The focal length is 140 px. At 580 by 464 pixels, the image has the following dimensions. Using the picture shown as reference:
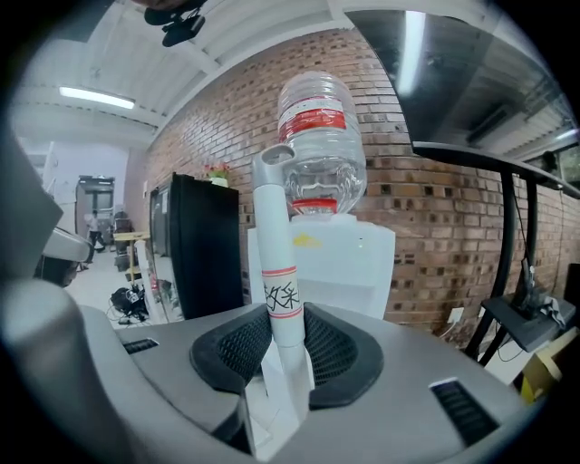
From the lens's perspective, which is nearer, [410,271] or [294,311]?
[294,311]

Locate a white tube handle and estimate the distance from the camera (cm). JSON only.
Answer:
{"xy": [276, 271], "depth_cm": 8.6}

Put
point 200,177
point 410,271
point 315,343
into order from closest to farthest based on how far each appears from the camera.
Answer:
1. point 315,343
2. point 410,271
3. point 200,177

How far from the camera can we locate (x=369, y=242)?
0.212m

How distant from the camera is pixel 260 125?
2.433ft

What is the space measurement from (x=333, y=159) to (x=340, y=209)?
0.119 m

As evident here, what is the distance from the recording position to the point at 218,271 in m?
0.678

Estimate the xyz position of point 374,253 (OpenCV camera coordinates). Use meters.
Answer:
(0.144, 0.038, 0.210)

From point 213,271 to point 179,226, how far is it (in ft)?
0.944

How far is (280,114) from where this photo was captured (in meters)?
0.337

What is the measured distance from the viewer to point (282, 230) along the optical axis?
90mm

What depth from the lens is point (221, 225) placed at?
2.287ft

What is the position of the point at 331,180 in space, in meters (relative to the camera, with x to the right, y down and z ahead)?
(0.092, -0.112, 0.288)

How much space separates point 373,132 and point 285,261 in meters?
0.764

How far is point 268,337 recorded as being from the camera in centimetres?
9.1

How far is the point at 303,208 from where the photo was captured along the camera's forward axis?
1.045ft

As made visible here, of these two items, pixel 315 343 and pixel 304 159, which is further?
pixel 304 159

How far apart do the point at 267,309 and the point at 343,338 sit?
0.178ft
